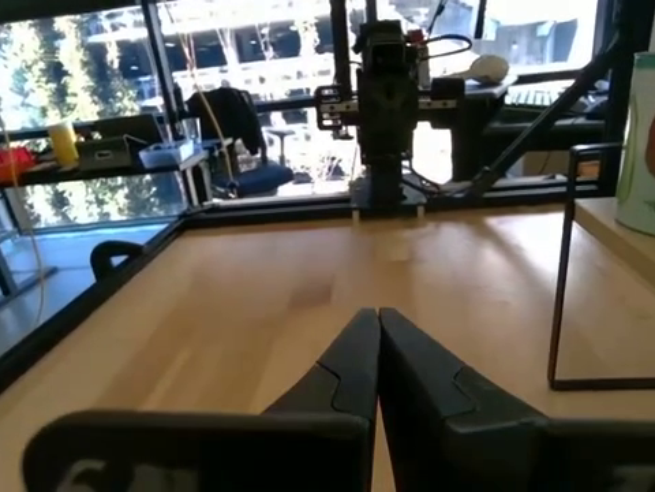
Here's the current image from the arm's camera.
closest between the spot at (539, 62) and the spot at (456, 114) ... the spot at (456, 114)
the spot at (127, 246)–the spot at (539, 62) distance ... 326.4 cm
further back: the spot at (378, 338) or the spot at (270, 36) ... the spot at (270, 36)
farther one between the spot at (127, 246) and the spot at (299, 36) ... the spot at (299, 36)
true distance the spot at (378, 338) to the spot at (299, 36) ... 361.4 cm
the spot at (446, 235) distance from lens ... 64.1 cm
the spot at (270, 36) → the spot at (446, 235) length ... 316.8 cm
